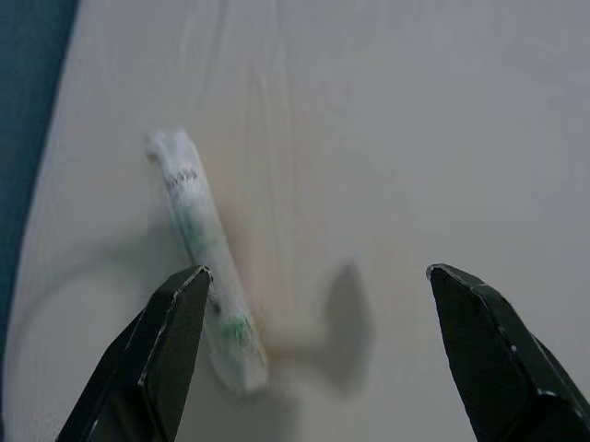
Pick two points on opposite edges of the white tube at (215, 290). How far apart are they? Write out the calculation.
True size ≈ 15.0 cm
Edges: (162, 130), (250, 393)
Apparent size = √((250 − 162)² + (393 − 130)²) = 277 px
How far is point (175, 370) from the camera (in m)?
0.08
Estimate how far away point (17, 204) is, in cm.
21.7
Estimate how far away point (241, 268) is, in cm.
18.2
